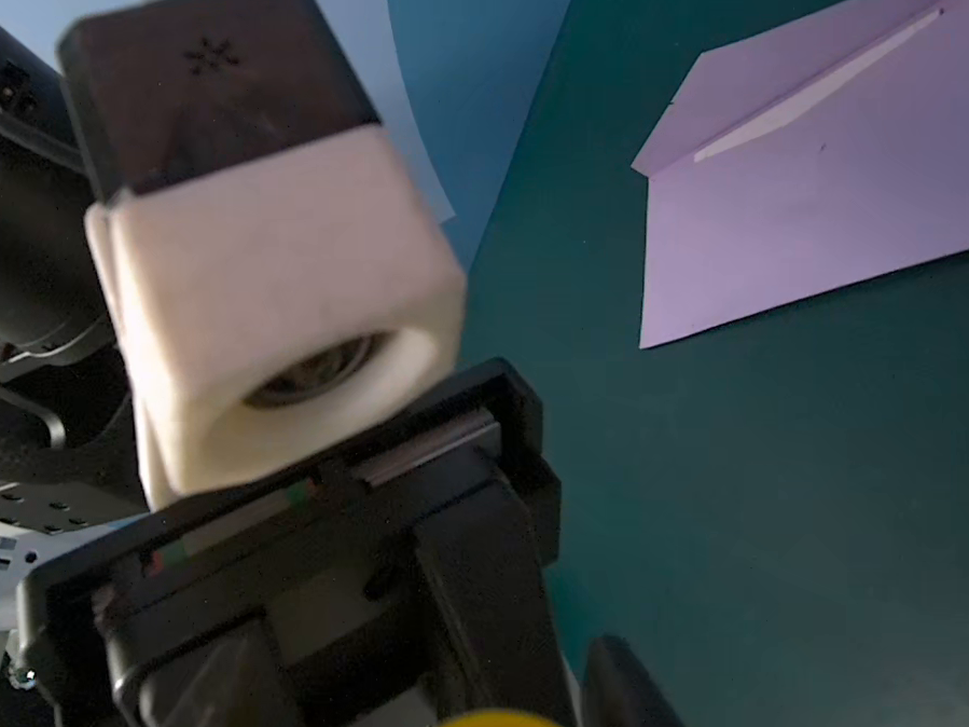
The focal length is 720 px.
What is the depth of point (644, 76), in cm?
51.6
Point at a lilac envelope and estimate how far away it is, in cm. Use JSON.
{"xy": [855, 140], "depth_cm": 33.6}
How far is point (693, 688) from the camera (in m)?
0.342
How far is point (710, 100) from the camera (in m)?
0.412
